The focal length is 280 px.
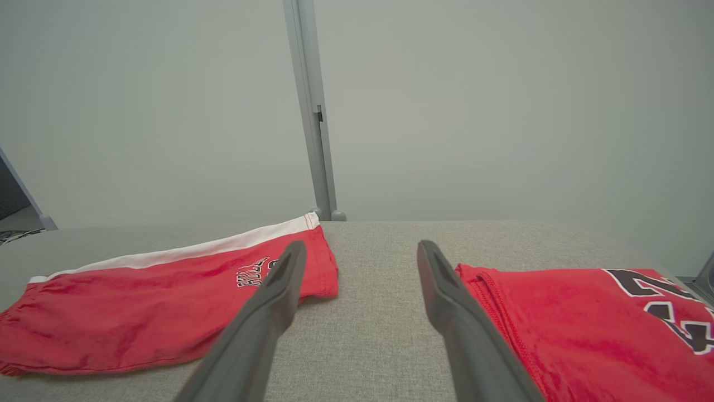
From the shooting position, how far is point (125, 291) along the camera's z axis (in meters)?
0.255

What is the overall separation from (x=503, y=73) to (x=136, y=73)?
83.2 cm

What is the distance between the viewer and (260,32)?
0.576 m

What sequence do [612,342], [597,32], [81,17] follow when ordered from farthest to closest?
[81,17] → [597,32] → [612,342]

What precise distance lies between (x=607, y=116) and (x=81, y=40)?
47.21 inches

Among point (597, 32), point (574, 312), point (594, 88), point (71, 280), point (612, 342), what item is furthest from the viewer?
point (594, 88)

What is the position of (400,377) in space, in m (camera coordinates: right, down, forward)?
(0.033, 0.112, 0.199)

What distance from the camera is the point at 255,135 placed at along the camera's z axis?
690 millimetres

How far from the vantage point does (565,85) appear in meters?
0.533

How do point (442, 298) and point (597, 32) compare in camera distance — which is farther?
point (597, 32)

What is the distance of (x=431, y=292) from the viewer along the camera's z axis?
87 mm

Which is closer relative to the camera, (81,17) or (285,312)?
(285,312)

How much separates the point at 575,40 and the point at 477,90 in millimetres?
189

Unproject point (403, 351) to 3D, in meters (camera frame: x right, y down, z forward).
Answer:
(0.038, 0.102, 0.217)

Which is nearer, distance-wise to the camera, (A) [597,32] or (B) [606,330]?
(B) [606,330]

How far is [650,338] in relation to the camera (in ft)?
0.583

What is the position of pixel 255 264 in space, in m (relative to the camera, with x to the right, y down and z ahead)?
(-0.109, 0.045, 0.300)

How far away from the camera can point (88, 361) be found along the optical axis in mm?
194

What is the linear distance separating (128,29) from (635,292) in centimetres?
97.7

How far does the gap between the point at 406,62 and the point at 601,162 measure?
1.593 feet

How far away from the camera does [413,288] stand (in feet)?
0.918

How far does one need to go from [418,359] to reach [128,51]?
0.874 metres

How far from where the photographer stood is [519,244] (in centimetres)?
34.8
